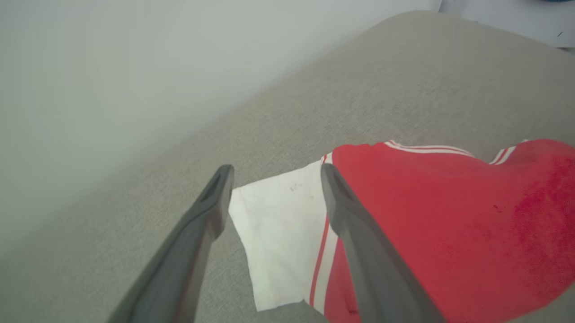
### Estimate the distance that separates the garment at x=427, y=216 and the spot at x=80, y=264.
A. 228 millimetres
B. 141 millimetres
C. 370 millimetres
C.

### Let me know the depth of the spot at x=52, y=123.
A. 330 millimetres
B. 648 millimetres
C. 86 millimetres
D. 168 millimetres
A.

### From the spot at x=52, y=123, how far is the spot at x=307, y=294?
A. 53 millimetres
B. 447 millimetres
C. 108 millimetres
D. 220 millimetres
B.

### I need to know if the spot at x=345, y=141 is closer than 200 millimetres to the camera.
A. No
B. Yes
A.

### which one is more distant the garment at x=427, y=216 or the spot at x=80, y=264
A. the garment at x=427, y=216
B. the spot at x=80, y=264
B.

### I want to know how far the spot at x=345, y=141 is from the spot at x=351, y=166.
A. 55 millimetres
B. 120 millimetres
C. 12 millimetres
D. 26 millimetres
A.

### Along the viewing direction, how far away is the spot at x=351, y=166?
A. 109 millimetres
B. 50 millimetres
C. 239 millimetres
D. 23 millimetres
C.

